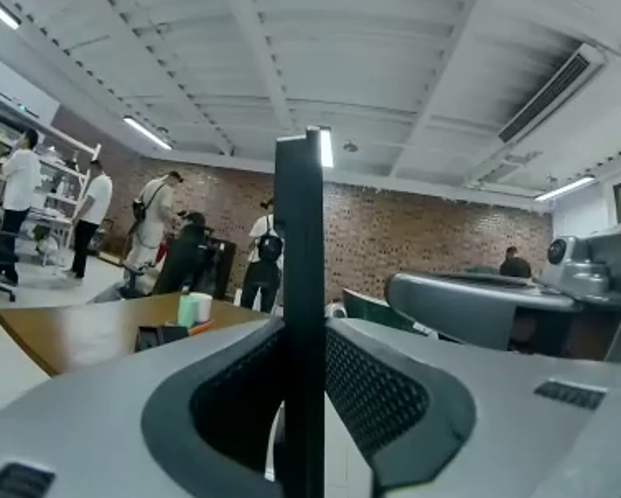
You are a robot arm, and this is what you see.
| the spot at (x=419, y=32) distance from viewpoint | 141 centimetres |
| the spot at (x=98, y=33) distance from viewpoint | 144 centimetres |
| the spot at (x=366, y=40) compared to the spot at (x=476, y=104), nearer | the spot at (x=366, y=40) |
| the spot at (x=371, y=20) observed depth | 138 centimetres |
